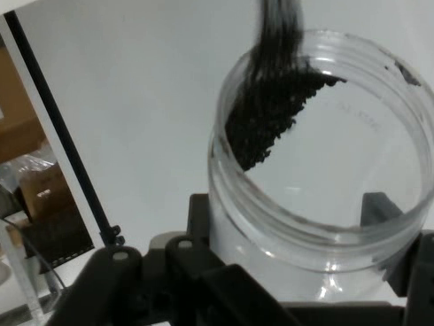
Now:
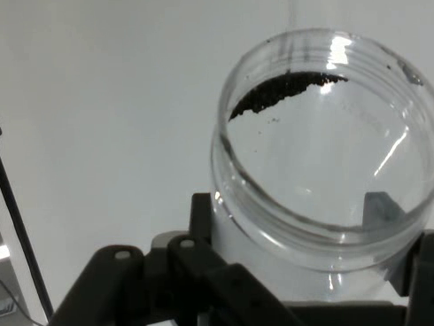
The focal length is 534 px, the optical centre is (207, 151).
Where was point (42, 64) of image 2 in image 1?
[152, 169]
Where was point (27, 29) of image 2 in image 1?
[136, 140]
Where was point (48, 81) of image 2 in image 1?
[159, 183]
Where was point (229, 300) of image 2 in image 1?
on the gripper
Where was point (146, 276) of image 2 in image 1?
on the gripper
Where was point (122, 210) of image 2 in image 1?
hidden
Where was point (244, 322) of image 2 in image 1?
on the gripper
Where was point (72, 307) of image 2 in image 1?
on the gripper
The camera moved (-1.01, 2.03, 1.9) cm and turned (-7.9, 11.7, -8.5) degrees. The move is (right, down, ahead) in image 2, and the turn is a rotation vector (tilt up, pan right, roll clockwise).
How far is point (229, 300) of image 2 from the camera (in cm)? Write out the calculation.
Same point in image 1: it moves with the camera, so can't triangulate
Depth by eye ≈ 10.8 cm
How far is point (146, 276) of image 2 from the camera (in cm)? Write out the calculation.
Same point in image 1: it moves with the camera, so can't triangulate
Depth by eye ≈ 13.9 cm
